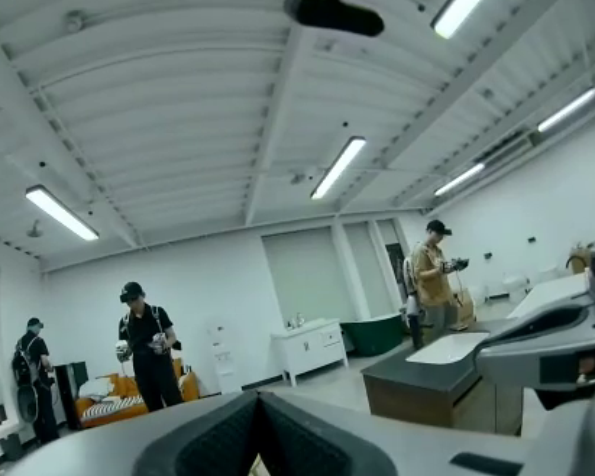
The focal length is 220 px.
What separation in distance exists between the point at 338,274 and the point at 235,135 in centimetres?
303.3

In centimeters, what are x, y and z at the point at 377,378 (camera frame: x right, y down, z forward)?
(37.2, 58.5, 82.3)

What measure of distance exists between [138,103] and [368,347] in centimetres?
404.3

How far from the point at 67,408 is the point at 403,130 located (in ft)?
19.543

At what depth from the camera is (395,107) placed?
2.336 m

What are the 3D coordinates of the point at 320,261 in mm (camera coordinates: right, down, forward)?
(440, 426, 4166)

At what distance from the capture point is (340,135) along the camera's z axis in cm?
257.5

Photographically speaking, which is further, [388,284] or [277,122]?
[388,284]

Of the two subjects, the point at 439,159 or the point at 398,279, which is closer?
the point at 439,159

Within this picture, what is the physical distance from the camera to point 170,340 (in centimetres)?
144.7

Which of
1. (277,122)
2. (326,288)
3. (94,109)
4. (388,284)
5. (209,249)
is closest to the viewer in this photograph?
(94,109)

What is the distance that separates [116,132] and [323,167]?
7.647 ft

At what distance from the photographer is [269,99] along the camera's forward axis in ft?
6.026

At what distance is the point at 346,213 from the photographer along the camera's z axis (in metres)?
4.680

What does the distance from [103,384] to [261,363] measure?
8.104ft

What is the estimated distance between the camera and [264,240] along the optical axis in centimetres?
390.4

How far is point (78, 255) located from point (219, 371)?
9.785ft

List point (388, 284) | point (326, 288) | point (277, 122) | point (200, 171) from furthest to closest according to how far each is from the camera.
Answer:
1. point (388, 284)
2. point (326, 288)
3. point (200, 171)
4. point (277, 122)

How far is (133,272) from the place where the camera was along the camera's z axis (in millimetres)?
2839

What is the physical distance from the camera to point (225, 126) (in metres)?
1.935

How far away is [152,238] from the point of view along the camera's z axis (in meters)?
3.017

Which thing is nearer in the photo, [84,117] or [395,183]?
[84,117]

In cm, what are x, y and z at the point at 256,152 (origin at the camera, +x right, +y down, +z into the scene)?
(-42.4, -96.5, 243.2)
